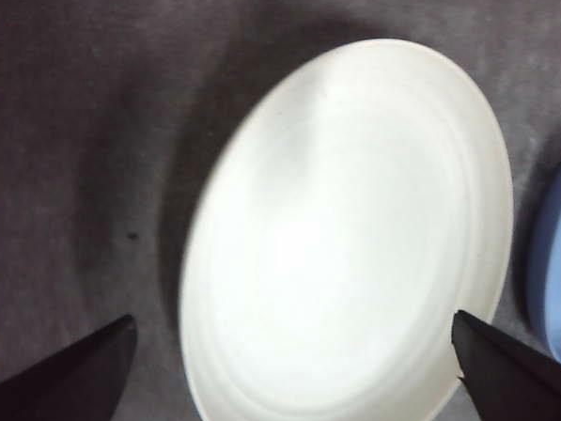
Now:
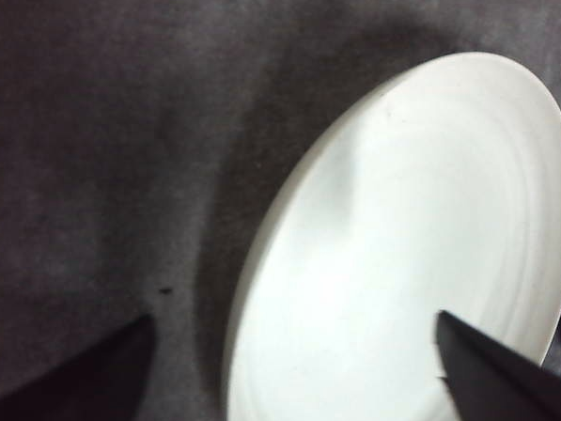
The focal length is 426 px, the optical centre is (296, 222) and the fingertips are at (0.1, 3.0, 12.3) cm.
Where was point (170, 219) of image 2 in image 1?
[134, 175]
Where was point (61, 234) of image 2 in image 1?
[44, 181]
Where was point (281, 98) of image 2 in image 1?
[228, 78]
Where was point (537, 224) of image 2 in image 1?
[477, 198]
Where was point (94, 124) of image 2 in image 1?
[70, 93]
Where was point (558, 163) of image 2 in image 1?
[489, 142]
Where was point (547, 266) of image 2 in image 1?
[489, 237]
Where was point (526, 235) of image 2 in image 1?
[468, 209]
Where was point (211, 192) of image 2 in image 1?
[170, 154]
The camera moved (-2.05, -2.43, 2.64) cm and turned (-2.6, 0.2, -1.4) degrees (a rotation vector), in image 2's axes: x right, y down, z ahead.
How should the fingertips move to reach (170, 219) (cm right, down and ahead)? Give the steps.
In image 1: (134, 175)
Lens distortion: small
With the camera's turn undone = (134, 175) rotated by (2.6, -0.2, 1.4) degrees = (133, 151)
Shift in y = 151 − 219 = -68 px
Pixels from centre = 151 − 222 = -71 px
Depth = (focal length × move down − pixels from centre × move ahead) / shift = (426 × (-2.43) − (-71) × 2.64) / (-68) = (-1035.18 − (-187.44)) / (-68) = -847.74 / (-68) = 12.5 cm
Right of the camera = (x − centre x) × depth / focal length = (170 − 296) × 12.5 / 426 = -3.7 cm
Down from the camera = (y − centre y) × depth / focal length = (219 − 222) × 12.5 / 426 = -0.1 cm
From the fingertips = (right, down, depth) − fingertips = (-3.7, -0.1, 12.5) − (0.1, 3.0, 12.3) = (-3.8, -3.1, 0.2) cm
Would closing now pinch that exact spot? no
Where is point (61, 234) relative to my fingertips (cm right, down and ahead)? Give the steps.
In image 1: (44, 181)
Lens distortion: small
With the camera's turn undone = (44, 181) rotated by (2.6, -0.2, 1.4) degrees = (42, 155)
Shift in y = 155 − 234 = -79 px
Pixels from centre = 155 − 222 = -67 px
Depth = (focal length × move down − pixels from centre × move ahead) / shift = (426 × (-2.43) − (-67) × 2.64) / (-79) = (-1035.18 − (-176.88)) / (-79) = -858.3 / (-79) = 10.9 cm
Right of the camera = (x − centre x) × depth / focal length = (61 − 296) × 10.9 / 426 = -6.0 cm
Down from the camera = (y − centre y) × depth / focal length = (234 − 222) × 10.9 / 426 = 0.3 cm
From the fingertips = (right, down, depth) − fingertips = (-6.0, 0.3, 10.9) − (0.1, 3.0, 12.3) = (-6.1, -2.7, -1.4) cm
Would closing now pinch that exact spot? no
